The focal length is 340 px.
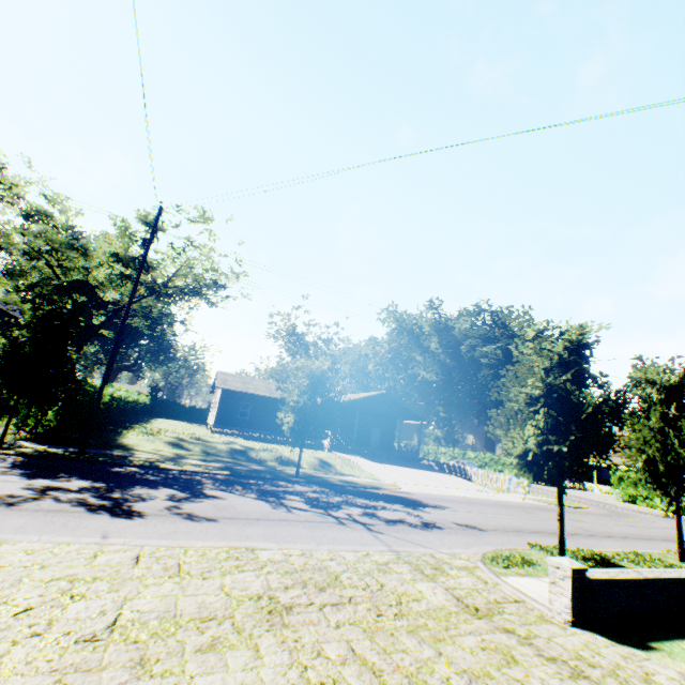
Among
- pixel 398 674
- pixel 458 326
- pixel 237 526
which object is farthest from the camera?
pixel 458 326

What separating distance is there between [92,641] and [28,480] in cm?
853

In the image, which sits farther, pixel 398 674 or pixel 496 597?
pixel 496 597

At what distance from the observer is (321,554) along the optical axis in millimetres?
7230

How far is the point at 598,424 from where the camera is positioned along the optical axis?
948 cm

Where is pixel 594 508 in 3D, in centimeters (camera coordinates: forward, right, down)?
(2497, 1838, 1213)

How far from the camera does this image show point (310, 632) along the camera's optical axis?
446 centimetres

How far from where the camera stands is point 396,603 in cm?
561

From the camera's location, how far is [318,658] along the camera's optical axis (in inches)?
152

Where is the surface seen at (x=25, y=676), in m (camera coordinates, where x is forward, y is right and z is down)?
(3.05, -2.83, 2.98)

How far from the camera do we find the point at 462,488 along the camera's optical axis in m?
24.9

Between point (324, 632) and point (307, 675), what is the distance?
105 cm

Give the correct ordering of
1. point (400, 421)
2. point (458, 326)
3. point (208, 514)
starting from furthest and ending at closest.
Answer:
point (458, 326) > point (400, 421) > point (208, 514)

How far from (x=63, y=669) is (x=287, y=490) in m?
11.2

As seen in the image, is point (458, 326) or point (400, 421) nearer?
point (400, 421)

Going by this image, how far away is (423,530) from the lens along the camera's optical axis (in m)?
10.8

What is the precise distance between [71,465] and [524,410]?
1556cm

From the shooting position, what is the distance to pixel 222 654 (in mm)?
3738

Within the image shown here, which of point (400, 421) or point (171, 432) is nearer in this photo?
point (171, 432)

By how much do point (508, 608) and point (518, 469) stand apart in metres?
5.05

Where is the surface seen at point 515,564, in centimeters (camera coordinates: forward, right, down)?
(830, 419, 539)

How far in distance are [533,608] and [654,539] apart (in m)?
15.1

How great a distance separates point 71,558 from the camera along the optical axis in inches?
213
